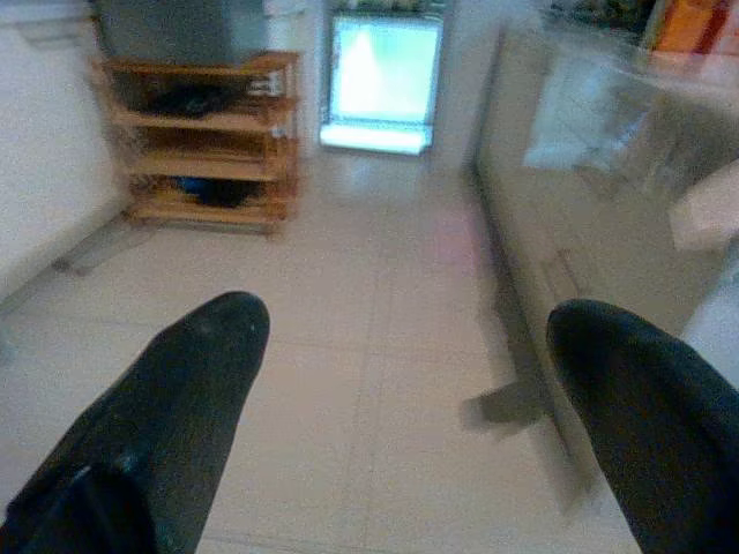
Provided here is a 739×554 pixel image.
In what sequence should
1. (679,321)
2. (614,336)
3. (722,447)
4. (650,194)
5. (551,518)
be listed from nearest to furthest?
(722,447)
(614,336)
(679,321)
(650,194)
(551,518)

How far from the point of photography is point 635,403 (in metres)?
0.075

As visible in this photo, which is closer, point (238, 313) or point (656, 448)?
point (656, 448)

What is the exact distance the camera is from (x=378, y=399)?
1118mm

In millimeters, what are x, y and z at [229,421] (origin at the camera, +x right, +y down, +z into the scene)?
(-27, 27, 86)

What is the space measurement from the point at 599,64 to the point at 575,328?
43.20 inches

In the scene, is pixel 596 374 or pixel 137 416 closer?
pixel 137 416

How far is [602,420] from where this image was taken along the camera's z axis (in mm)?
85

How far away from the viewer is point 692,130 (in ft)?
2.162

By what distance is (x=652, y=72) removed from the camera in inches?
33.20

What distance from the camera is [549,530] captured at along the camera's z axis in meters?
0.881

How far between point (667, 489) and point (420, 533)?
0.909m

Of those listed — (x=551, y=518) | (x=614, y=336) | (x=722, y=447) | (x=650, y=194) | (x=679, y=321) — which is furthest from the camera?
(x=551, y=518)

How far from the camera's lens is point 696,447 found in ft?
0.205

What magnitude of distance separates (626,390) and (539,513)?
3.221ft

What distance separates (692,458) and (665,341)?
2.0cm

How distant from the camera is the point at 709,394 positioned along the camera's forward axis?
6.5 cm

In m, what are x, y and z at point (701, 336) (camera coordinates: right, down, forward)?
(0.463, 0.085, 0.668)

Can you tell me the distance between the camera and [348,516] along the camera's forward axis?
877mm

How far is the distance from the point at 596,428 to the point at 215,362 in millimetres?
69

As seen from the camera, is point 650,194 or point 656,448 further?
point 650,194

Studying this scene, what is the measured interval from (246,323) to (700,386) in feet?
0.251

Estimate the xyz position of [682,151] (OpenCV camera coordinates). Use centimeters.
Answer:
(44.1, -17.9, 67.5)
